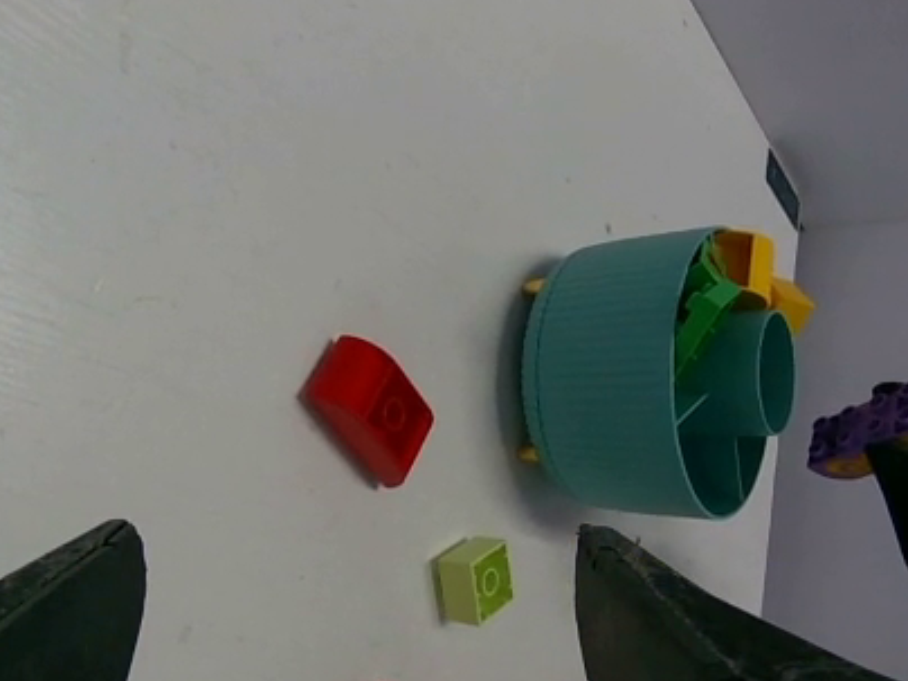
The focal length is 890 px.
The purple brick at (902, 407) is the target; the vertical direction the green lego at (473, 576) needs to travel in the image is up.
The side of the image the teal bowl at (632, 441) must move toward to reach the purple brick at (902, 407) is the right.
Horizontal move in the image needed to bring the green lego at (473, 576) to the teal bowl at (632, 441): right.
the on-screen vertical direction for getting the teal bowl at (632, 441) to the green lego at (473, 576) is down
